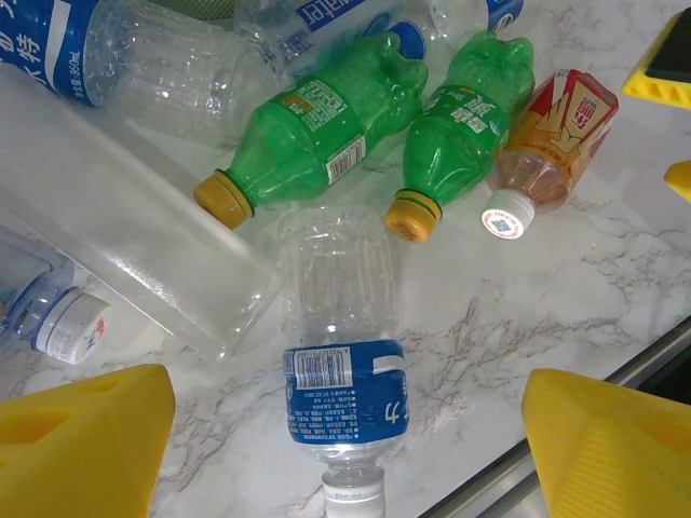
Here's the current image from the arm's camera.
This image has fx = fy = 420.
Side to side, the width of the yellow cap at <219, 196> is about 1.9 centimeters.
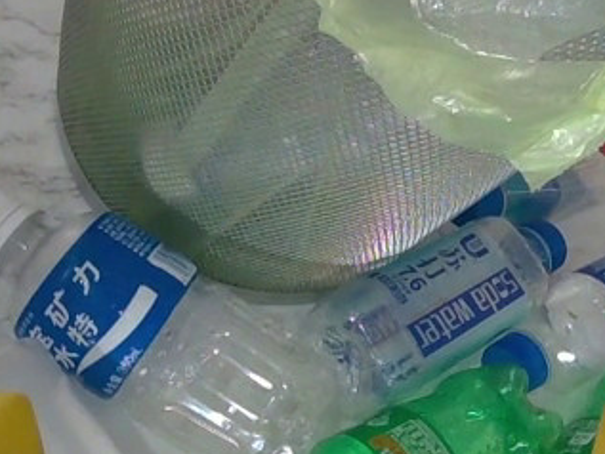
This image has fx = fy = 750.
Side to side, the width of the blue label at <115, 287> is about 4.5 centimeters.
